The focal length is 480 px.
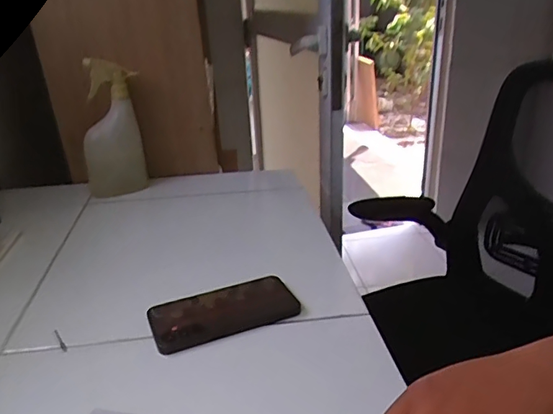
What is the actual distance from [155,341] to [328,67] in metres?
0.71

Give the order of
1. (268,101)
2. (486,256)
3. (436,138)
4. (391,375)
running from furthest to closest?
1. (436,138)
2. (268,101)
3. (486,256)
4. (391,375)

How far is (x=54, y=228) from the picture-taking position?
0.76 m

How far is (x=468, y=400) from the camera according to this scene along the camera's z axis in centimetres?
23.1

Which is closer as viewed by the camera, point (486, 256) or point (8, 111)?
point (8, 111)

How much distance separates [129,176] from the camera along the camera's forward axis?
89.1cm

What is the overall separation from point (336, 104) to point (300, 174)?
771 millimetres

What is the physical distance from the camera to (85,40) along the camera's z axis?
0.84 m

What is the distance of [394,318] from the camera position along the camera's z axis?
3.855 ft

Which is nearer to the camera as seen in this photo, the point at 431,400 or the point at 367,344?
the point at 431,400

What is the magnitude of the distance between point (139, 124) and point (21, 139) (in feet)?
0.73

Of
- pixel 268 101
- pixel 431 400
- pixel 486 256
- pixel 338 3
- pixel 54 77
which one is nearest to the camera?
pixel 431 400

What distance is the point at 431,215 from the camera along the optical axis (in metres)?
1.15

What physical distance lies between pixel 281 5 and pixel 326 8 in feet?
1.36

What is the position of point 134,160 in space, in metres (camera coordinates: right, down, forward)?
(-0.265, -0.087, 0.894)

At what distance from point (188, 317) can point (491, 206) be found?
2.717ft

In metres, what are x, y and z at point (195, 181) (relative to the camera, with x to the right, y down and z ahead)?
(-0.151, -0.048, 0.886)

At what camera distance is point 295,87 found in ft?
4.92

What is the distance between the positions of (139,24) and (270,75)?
2.633 ft

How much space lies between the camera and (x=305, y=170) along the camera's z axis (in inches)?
69.27

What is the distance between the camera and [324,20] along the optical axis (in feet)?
3.33

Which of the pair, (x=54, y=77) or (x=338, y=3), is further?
(x=338, y=3)

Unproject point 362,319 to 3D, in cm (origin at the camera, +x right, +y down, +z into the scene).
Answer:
(9.6, 12.5, 53.1)
